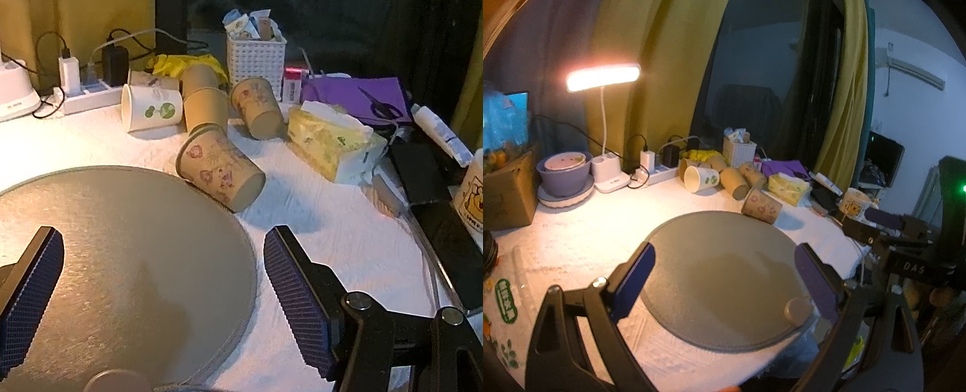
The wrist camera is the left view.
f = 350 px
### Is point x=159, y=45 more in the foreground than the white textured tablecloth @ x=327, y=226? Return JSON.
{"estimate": false}

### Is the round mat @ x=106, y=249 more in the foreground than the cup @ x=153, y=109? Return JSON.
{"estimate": true}

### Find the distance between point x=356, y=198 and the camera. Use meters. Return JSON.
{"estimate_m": 0.424}

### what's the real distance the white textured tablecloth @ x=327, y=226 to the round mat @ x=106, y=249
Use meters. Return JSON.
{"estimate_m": 0.236}

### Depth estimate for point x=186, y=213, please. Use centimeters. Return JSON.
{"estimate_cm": 37.5}

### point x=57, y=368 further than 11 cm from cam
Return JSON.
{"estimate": true}

